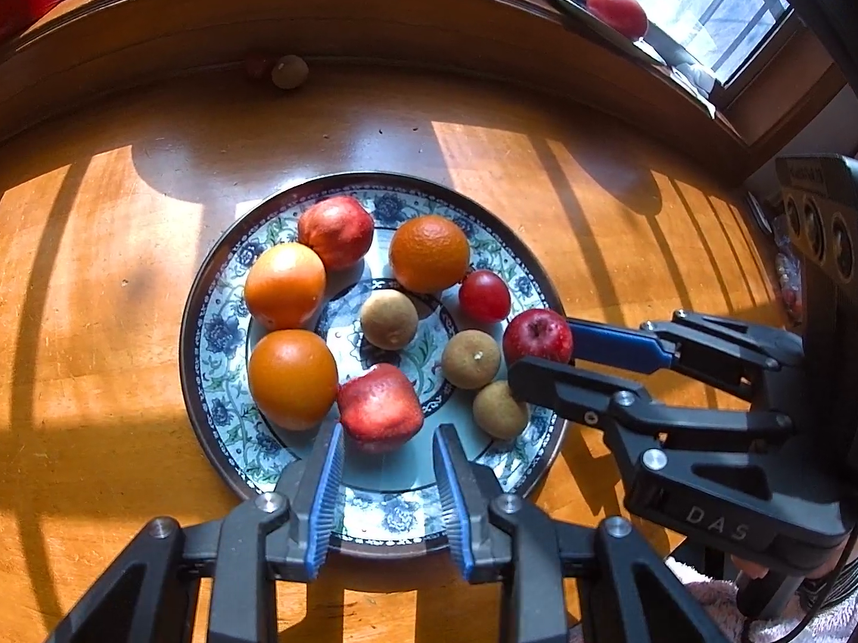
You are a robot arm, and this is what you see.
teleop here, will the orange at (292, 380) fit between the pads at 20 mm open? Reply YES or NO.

NO

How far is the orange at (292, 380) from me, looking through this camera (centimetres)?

It's about 12.0 cm away.

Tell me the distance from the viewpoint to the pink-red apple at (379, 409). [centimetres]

It's roughly 11.9 cm from the lens.

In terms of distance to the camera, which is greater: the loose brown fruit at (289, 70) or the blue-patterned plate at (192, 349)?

The loose brown fruit, it's more distant.

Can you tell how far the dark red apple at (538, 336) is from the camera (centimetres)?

Close to 13.5 cm.

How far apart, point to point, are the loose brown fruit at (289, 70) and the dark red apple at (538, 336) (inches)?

9.3 in

